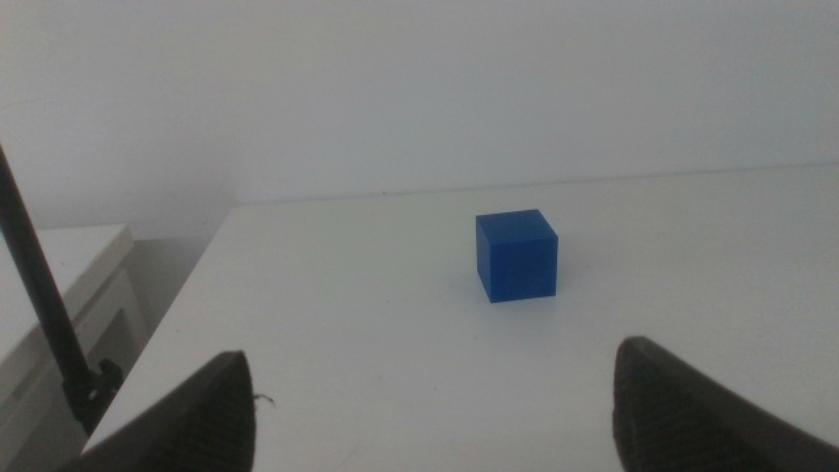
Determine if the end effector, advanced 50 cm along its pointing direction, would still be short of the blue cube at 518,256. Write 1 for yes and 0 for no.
0
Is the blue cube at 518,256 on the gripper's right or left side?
right
